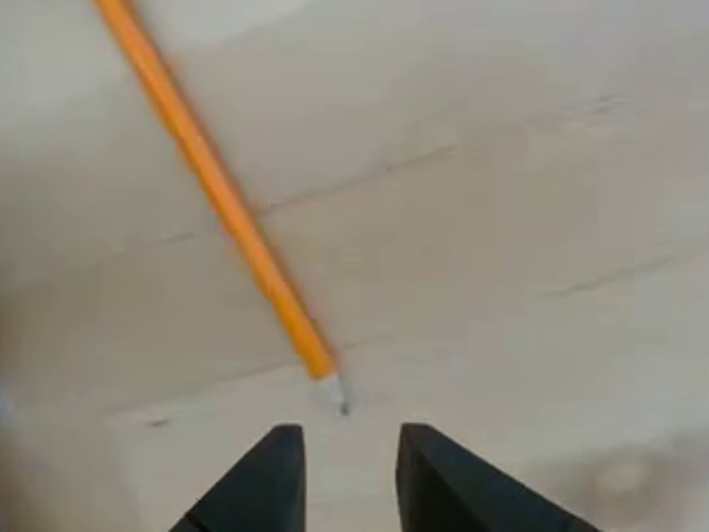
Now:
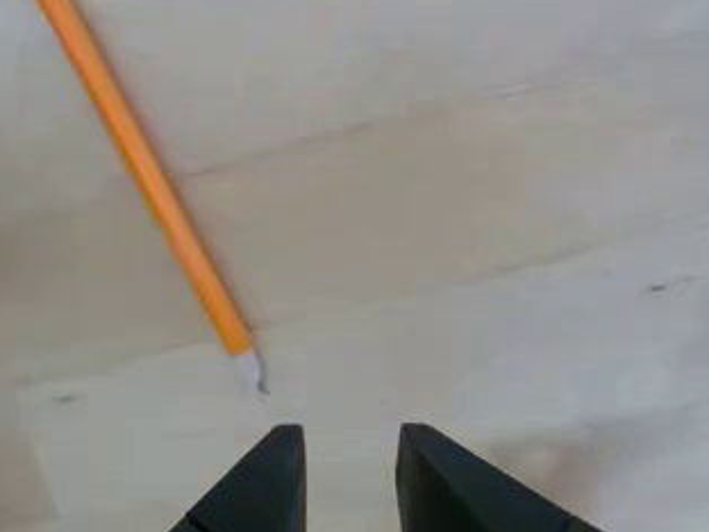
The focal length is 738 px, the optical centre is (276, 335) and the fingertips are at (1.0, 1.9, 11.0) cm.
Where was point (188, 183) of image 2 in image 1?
[269, 214]
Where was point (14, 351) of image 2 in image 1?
[109, 379]
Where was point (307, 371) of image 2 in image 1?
[392, 393]
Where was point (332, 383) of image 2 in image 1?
[418, 403]
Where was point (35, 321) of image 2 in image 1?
[127, 351]
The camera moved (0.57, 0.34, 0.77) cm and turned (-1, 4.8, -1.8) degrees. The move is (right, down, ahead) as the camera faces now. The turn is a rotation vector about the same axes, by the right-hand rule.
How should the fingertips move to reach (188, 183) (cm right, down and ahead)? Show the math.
Same point in image 1: (269, 214)
Lens distortion: small
Corrected for the turn = (269, 214) rotated by (1, -4.8, 1.8) degrees = (211, 199)
Shift in x = 211 − 188 = 23 px
Pixels from centre = 211 − 276 = -65 px
Depth = (focal length × move right − pixels from centre × move ahead) ÷ shift = (738 × 0.57 − (-65) × 0.77) ÷ 23 = (420.66 − (-50.05)) ÷ 23 = 470.71 ÷ 23 = 20.5 cm
Right of the camera = (x − centre x) × depth ÷ focal length = (188 − 276) × 20.5 ÷ 738 = -2.4 cm
Down from the camera = (y − centre y) × depth ÷ focal length = (183 − 335) × 20.5 ÷ 738 = -4.2 cm
From the fingertips = (right, down, depth) − fingertips = (-2.4, -4.2, 20.5) − (1.0, 1.9, 11.0) = (-3.4, -6.1, 9.5) cm
Would closing now pinch that exact spot? no
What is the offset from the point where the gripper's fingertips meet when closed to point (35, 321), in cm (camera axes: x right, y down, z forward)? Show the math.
Same point in image 1: (127, 351)
Lens distortion: small
Corrected for the turn = (127, 351) rotated by (1, -4.8, 1.8) degrees = (61, 333)
Shift in x = 61 − 35 = 26 px
Pixels from centre = 61 − 276 = -215 px
Depth = (focal length × move right − pixels from centre × move ahead) ÷ shift = (738 × 0.57 − (-215) × 0.77) ÷ 26 = (420.66 − (-165.55)) ÷ 26 = 586.21 ÷ 26 = 22.5 cm
Right of the camera = (x − centre x) × depth ÷ focal length = (35 − 276) × 22.5 ÷ 738 = -7.3 cm
Down from the camera = (y − centre y) × depth ÷ focal length = (321 − 335) × 22.5 ÷ 738 = -0.4 cm
From the fingertips = (right, down, depth) − fingertips = (-7.3, -0.4, 22.5) − (1.0, 1.9, 11.0) = (-8.3, -2.3, 11.5) cm
Would closing now pinch that exact spot? no
